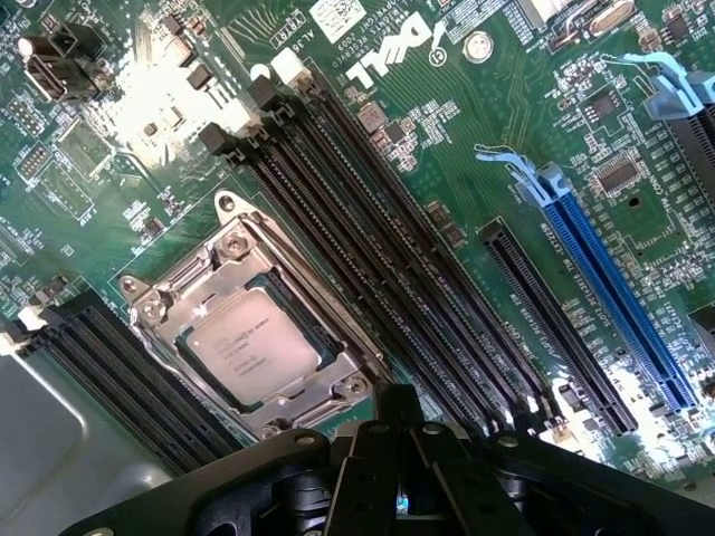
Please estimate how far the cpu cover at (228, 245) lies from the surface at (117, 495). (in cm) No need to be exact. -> about 13 cm
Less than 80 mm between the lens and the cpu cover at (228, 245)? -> no
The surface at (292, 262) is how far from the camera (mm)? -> about 153 mm
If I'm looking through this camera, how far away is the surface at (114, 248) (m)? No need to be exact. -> about 0.17 m
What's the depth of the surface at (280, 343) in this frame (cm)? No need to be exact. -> about 16 cm
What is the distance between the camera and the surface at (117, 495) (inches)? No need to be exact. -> about 7 in
